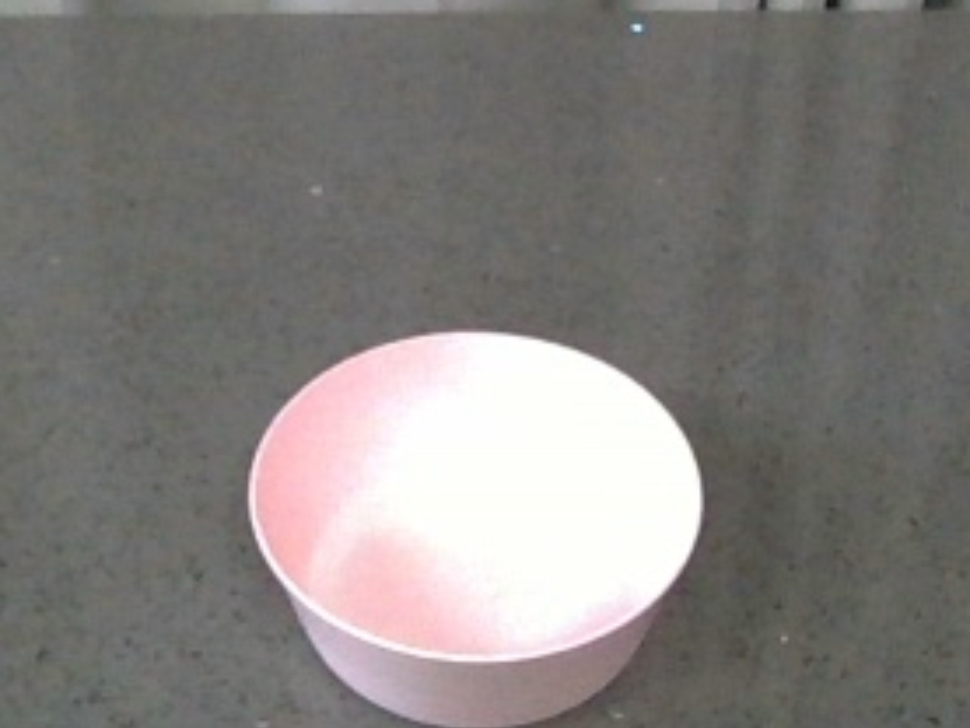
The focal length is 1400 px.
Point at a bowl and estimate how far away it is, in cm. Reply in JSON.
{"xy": [474, 498], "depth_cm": 43.3}
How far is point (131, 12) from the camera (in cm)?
75.4
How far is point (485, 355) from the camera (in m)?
0.43
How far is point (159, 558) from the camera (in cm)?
41.1
